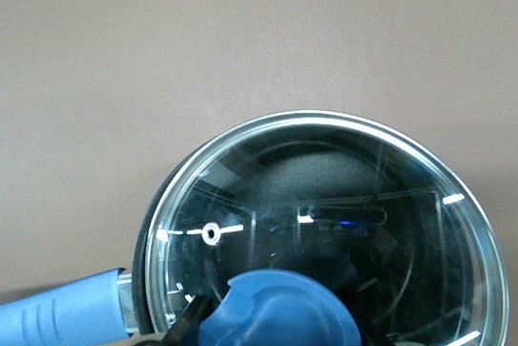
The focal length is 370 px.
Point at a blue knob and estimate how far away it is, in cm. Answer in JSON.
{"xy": [279, 332], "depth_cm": 12.8}
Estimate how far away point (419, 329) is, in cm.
17.5
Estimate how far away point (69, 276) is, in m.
0.28
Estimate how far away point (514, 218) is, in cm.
25.5
